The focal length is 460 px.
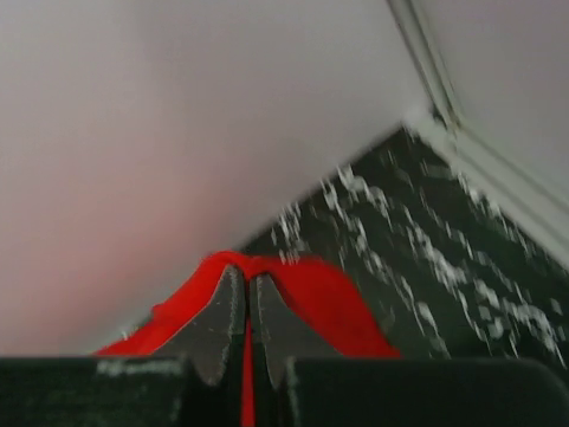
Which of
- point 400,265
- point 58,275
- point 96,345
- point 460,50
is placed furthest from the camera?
point 96,345

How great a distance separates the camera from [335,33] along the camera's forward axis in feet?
1.969

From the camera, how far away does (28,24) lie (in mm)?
460

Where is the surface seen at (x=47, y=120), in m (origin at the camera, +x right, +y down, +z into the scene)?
(-0.280, -0.111, 0.528)

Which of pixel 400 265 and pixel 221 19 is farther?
pixel 400 265

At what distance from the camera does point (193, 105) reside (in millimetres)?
588

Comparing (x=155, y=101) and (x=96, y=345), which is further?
(x=96, y=345)

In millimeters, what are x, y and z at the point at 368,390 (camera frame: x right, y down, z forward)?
(6, 13, 33)

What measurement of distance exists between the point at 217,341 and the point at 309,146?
63.4cm

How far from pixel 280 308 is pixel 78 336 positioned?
797mm

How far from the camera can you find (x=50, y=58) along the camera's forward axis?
1.601 ft

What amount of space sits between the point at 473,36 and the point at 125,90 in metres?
0.395

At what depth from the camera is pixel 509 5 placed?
1.354ft

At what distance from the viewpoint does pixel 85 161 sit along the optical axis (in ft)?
1.906

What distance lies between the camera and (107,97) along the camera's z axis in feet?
1.769

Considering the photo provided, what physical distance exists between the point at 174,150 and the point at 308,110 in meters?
0.196

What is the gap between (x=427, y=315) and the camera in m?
0.568

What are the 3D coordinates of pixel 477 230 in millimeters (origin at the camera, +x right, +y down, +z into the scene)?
(239, 21, 592)

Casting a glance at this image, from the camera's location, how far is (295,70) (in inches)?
24.12

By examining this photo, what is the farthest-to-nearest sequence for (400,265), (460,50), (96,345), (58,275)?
(96,345)
(58,275)
(400,265)
(460,50)

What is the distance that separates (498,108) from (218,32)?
1.138ft

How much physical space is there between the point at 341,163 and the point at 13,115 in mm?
470

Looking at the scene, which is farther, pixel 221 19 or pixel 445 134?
pixel 445 134
